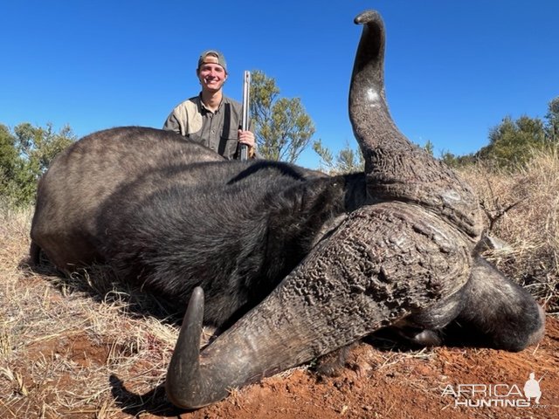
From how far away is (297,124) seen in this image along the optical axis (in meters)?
17.2

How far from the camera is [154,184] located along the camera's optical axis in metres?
3.22

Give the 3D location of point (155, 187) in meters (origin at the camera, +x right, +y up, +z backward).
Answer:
(-0.86, 0.15, -3.18)

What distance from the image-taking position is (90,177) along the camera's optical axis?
381 cm

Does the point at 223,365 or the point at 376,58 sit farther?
the point at 376,58

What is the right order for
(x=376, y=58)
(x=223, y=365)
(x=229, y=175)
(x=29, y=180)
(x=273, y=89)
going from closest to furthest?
(x=223, y=365) → (x=376, y=58) → (x=229, y=175) → (x=29, y=180) → (x=273, y=89)

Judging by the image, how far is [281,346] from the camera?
1837mm

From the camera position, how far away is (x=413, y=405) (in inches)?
79.7

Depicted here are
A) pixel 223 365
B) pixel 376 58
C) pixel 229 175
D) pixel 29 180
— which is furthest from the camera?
pixel 29 180

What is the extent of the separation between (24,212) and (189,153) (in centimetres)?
473

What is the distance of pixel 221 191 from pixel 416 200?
1.41 m

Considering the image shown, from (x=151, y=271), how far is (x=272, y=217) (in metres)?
0.84

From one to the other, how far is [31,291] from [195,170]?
1619mm

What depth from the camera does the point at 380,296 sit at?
5.68 feet

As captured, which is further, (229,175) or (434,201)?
(229,175)

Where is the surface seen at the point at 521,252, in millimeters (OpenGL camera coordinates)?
(2025, -361, -3830)

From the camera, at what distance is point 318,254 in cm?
186

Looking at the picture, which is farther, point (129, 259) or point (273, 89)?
point (273, 89)

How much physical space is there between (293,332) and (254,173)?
146 cm

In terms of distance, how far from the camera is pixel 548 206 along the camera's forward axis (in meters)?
4.62

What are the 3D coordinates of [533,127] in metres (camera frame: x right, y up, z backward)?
(9.10, 2.96, -16.44)

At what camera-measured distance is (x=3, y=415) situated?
6.35 feet

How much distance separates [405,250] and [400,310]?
0.26m
